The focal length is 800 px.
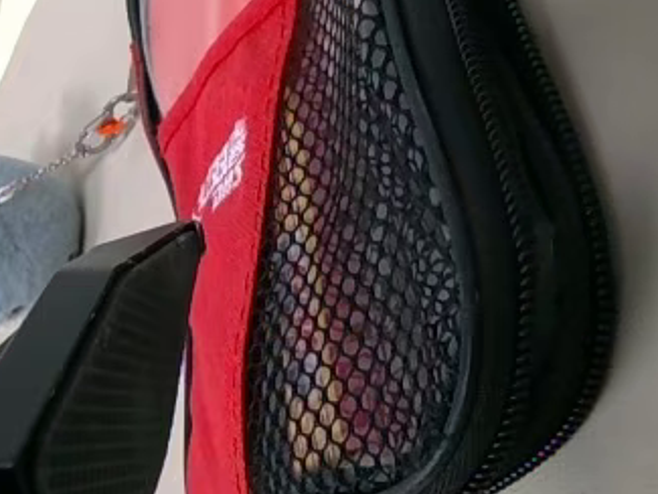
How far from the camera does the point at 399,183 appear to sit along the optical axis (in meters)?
0.11

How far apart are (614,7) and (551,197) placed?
0.04 m

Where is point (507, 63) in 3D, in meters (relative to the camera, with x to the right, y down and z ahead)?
(0.025, -0.026, 0.108)

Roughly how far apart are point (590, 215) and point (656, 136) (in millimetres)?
16

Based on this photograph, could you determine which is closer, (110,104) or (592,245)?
(592,245)

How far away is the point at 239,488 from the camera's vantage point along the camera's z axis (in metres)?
0.15

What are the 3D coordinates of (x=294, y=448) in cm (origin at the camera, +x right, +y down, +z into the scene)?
(-0.5, 3.2, 13.4)

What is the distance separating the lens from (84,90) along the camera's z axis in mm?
397

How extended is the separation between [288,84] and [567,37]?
0.05 meters

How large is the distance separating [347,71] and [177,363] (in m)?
0.05

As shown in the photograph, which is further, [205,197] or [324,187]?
[205,197]

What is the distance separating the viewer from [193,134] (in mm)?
200

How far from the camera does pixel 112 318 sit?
0.07m

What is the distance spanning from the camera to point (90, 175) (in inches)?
14.41

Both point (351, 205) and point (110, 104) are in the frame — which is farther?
point (110, 104)

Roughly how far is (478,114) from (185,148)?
116 millimetres

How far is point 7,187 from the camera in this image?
14.02 inches

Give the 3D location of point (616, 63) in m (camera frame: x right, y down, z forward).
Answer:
(0.042, -0.027, 0.114)

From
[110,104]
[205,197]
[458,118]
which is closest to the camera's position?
[458,118]

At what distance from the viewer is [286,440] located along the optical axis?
137 mm

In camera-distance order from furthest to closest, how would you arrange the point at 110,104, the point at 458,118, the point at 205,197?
the point at 110,104, the point at 205,197, the point at 458,118

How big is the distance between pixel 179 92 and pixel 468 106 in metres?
0.13

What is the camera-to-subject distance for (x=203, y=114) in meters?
0.19
